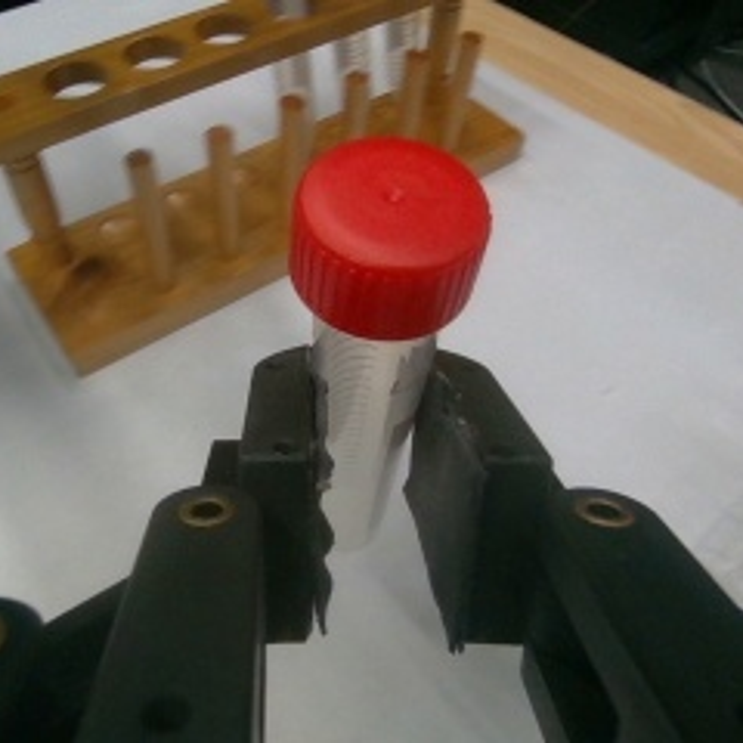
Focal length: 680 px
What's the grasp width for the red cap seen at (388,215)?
1.6 cm
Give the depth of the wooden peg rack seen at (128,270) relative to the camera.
27.1 cm
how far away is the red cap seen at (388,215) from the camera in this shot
5.5 cm
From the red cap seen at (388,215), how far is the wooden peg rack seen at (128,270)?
23.1 cm
